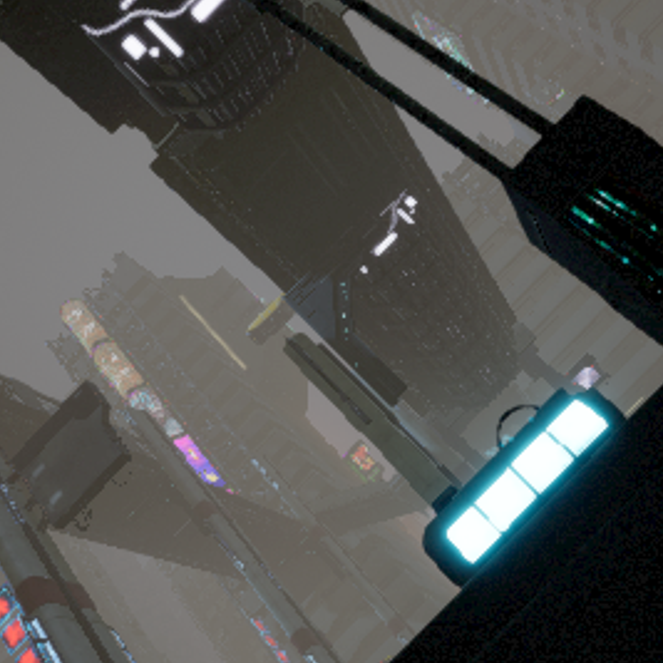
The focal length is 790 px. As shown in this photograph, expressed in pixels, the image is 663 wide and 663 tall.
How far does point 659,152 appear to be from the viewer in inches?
145

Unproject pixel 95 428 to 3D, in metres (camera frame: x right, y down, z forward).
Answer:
(-7.32, 3.36, 26.55)

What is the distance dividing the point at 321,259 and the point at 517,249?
145 ft

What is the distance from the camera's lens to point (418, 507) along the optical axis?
5843cm

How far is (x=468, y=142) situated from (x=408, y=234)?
20.0 meters

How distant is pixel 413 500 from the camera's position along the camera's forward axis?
57070 mm

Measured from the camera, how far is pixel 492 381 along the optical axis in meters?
32.1

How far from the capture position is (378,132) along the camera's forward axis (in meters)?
23.1

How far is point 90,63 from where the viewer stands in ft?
53.2

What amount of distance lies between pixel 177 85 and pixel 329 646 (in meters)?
28.1

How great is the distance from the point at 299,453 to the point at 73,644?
47.4 meters

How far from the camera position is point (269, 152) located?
70.2 feet

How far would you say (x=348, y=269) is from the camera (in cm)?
2373

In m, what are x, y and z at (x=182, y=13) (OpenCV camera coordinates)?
(-2.30, -5.07, 14.88)

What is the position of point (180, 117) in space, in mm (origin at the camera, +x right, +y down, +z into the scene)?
(-2942, -4184, 18155)

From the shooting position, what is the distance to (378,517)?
59.4 metres
